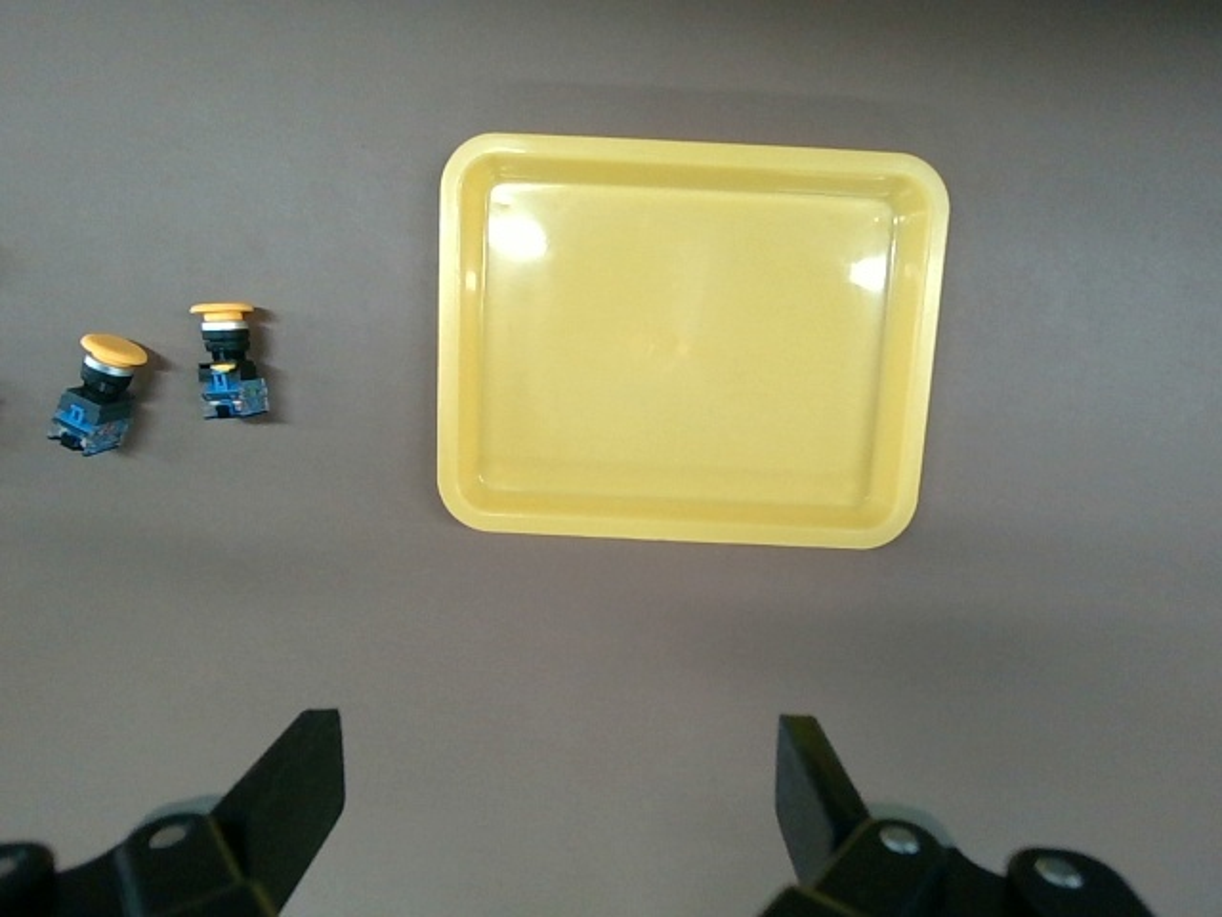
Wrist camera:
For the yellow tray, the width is 33 cm.
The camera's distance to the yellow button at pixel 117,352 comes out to 50 cm.
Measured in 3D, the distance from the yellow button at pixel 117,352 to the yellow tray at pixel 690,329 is 39 cm.
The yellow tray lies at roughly 52 cm from the camera.
